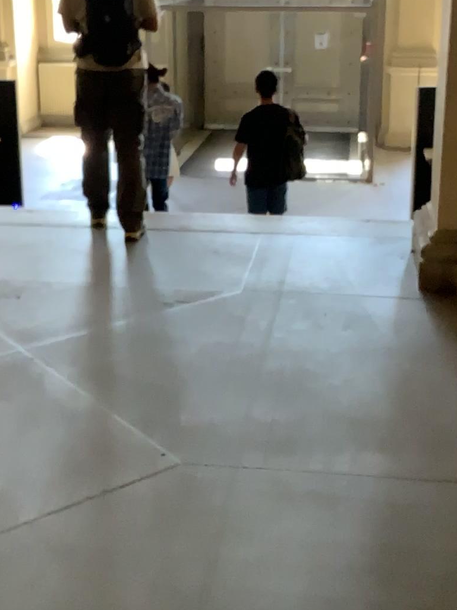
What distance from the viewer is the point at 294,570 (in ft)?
8.41

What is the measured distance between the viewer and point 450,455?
10.2ft

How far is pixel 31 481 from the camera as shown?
2967 mm

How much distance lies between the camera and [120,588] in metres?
2.50

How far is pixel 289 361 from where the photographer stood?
12.5 ft

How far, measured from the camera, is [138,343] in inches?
157

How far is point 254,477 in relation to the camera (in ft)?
9.86

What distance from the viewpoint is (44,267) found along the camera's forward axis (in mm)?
4925

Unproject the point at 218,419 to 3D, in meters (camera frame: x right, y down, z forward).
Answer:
(-0.03, 0.39, 3.36)

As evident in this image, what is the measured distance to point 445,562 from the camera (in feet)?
8.49
